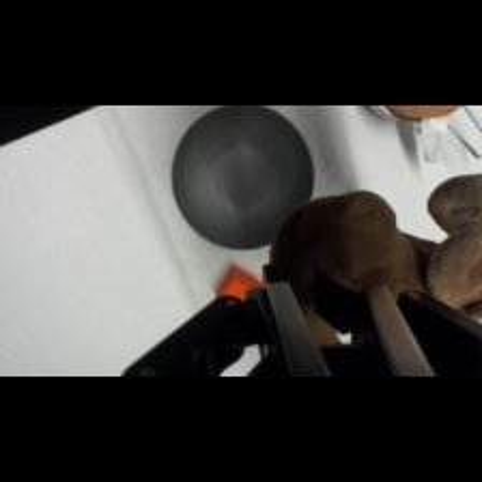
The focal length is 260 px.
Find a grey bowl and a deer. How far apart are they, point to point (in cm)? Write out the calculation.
Grey bowl: at (242, 175), depth ≈ 37.4 cm
Deer: at (356, 242), depth ≈ 13.8 cm
Gap across the image ≈ 11.5 cm
Depth gap = 37.4 - 13.8 = 23.6 cm
Total distance = √(gap across the image² + depth gap²) = √(11.5² + 23.6²) = 26.3 cm
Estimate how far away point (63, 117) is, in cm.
35.1
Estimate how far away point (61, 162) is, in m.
0.36
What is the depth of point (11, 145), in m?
0.36
